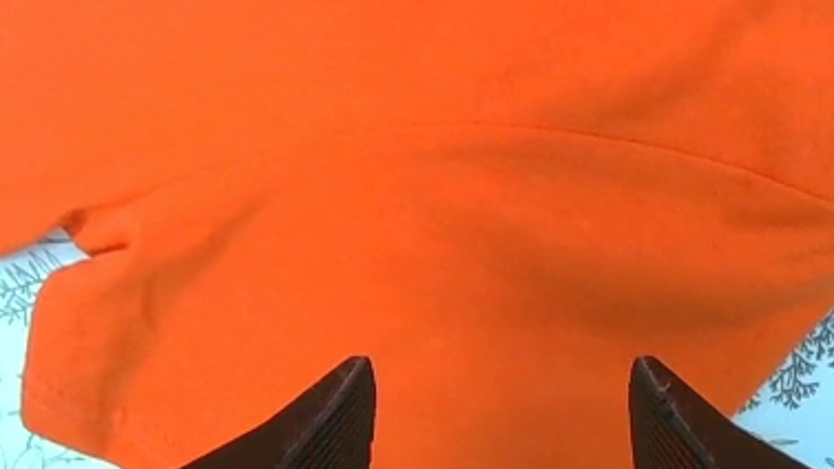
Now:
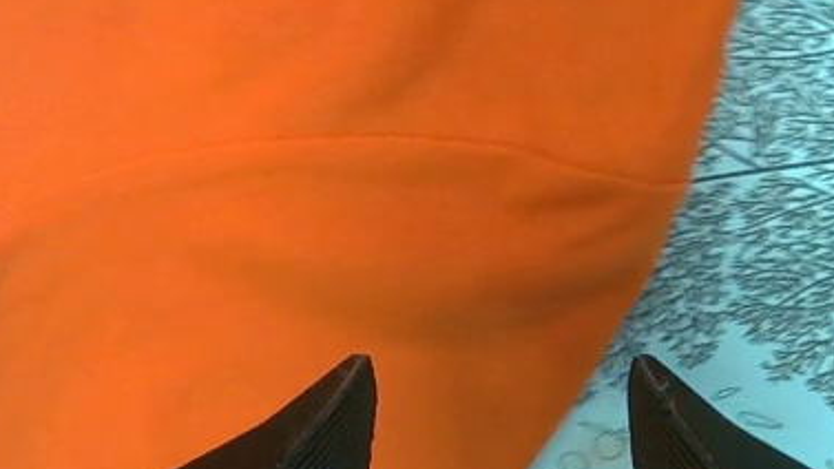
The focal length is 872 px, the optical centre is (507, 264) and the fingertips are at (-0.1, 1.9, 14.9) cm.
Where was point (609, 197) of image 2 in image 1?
[825, 222]
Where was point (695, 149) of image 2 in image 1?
out of view
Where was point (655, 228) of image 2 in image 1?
out of view
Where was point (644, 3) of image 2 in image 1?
out of view
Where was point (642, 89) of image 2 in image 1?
out of view
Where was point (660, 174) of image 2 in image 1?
out of view
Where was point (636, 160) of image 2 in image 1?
out of view
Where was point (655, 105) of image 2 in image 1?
out of view
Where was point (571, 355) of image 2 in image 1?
[749, 363]
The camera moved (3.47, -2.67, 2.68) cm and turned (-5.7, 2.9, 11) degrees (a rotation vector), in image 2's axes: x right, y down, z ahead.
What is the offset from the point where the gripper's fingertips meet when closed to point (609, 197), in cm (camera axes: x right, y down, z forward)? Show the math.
Match in image 1: (825, 222)
Lens distortion: small
Without the rotation = (825, 222) rotated by (5.7, -2.9, -11) degrees = (758, 80)
Shift in x = 758 − 609 = 149 px
Pixels from centre = 758 − 507 = 251 px
Depth = (focal length × move right − pixels from centre × move ahead) ÷ shift = (872 × 3.47 − 251 × 2.68) ÷ 149 = (3025.84 − 672.68) ÷ 149 = 2353.16 ÷ 149 = 15.8 cm
Right of the camera = (x − centre x) × depth ÷ focal length = (609 − 507) × 15.8 ÷ 872 = 1.8 cm
Down from the camera = (y − centre y) × depth ÷ focal length = (197 − 264) × 15.8 ÷ 872 = -1.2 cm
Offset = (right, down, depth) − fingertips = (1.8, -1.2, 15.8) − (-0.1, 1.9, 14.9) = (1.9, -3.1, 0.9) cm
If I closed now, would that point be between the fingertips? no
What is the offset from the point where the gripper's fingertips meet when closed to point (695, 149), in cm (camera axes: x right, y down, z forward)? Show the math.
Match in image 1: out of view, so can't triangulate
Estimated depth ≈ 15.3 cm
Right of the camera = (x − centre x) × depth ÷ focal length = (695 − 507) × 15.3 ÷ 872 = 3.3 cm
Down from the camera = (y − centre y) × depth ÷ focal length = (149 − 264) × 15.3 ÷ 872 = -2.0 cm
Offset = (right, down, depth) − fingertips = (3.3, -2.0, 15.3) − (-0.1, 1.9, 14.9) = (3.4, -3.9, 0.4) cm
If I closed now, would that point be between the fingertips? no
